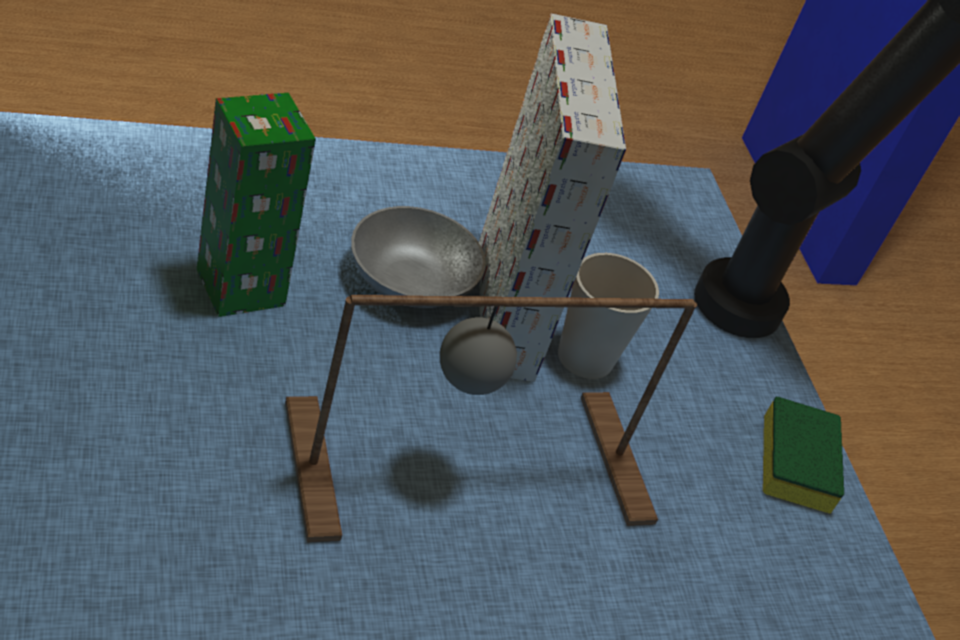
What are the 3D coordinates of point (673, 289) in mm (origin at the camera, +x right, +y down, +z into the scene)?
(223, -35, 1459)

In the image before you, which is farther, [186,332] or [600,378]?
[600,378]

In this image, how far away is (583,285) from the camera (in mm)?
1307

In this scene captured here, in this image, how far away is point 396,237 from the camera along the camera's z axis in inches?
54.50

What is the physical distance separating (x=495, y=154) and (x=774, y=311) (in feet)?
1.298

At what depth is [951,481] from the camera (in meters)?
2.504

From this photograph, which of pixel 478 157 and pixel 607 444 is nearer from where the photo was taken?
pixel 607 444

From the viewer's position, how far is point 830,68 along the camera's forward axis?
283.7cm

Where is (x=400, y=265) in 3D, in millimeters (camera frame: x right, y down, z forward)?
(-86, -59, 1370)

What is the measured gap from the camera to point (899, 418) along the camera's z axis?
260.1 centimetres

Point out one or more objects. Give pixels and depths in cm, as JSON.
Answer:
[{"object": "ball", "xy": [478, 356], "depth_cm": 105.3}, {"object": "bowl", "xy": [416, 253], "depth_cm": 138.8}]

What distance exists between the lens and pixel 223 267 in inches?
47.81

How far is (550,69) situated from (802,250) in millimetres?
1865

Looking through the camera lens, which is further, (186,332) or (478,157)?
(478,157)

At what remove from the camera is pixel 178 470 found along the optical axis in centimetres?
111.5

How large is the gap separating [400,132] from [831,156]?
1.735 metres

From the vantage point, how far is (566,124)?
1.099 metres

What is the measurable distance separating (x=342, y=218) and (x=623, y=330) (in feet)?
1.161
